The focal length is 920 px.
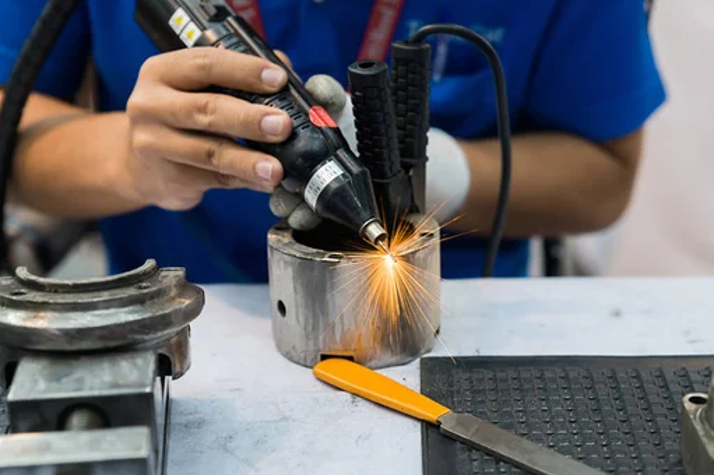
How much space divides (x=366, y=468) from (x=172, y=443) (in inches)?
5.1

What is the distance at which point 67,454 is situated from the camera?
46 centimetres

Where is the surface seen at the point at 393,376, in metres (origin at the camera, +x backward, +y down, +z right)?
(-0.68, 0.10, 0.03)

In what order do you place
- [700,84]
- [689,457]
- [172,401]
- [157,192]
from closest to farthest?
[689,457] < [172,401] < [157,192] < [700,84]

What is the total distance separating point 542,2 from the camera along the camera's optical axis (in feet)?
3.09

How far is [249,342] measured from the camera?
0.74 m

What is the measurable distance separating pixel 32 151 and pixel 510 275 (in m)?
0.56

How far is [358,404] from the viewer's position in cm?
64

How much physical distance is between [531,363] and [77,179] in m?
0.51

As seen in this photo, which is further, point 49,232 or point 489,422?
point 49,232

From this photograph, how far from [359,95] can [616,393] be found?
0.89 feet

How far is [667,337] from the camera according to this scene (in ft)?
2.38

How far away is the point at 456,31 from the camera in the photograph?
0.73 metres

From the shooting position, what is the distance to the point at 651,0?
3.41 feet

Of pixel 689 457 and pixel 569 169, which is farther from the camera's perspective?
pixel 569 169

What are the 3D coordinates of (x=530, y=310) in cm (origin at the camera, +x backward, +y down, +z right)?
(-78, 6, 15)

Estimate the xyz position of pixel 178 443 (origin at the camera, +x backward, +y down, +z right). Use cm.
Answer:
(-60, 13, -12)

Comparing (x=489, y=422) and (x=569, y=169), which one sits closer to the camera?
(x=489, y=422)

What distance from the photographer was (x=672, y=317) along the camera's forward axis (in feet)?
2.48

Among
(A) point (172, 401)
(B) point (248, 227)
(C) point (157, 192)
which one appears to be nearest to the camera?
(A) point (172, 401)

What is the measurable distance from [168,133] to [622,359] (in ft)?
1.28

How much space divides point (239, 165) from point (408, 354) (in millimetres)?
190

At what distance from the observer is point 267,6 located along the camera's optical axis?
91 centimetres
